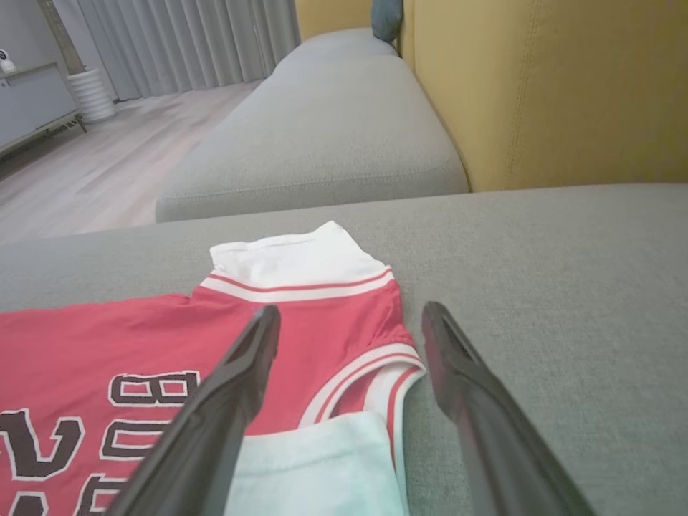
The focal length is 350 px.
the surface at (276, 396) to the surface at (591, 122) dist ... 50.2 cm
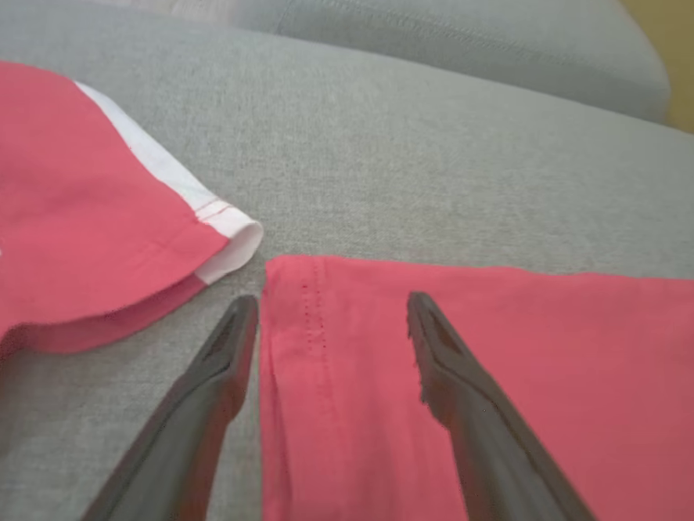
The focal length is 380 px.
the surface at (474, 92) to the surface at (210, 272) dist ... 22.2 cm
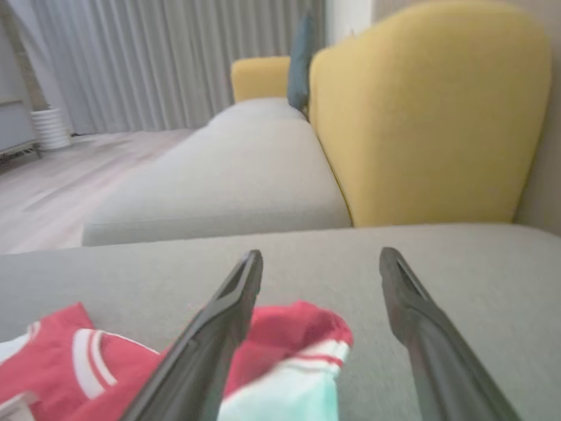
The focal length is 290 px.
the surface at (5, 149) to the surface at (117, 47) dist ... 167.3 cm
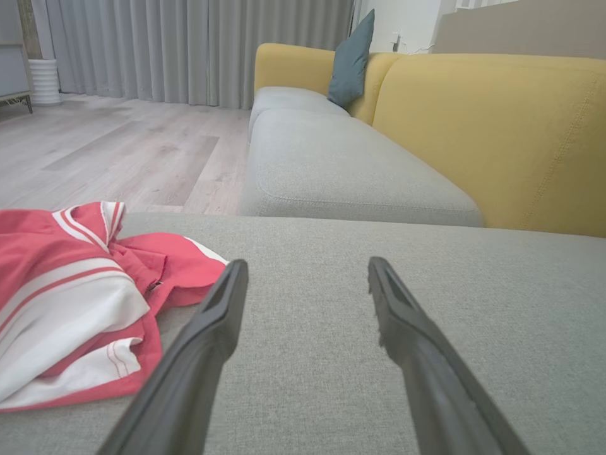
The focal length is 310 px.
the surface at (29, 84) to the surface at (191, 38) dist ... 156.8 cm
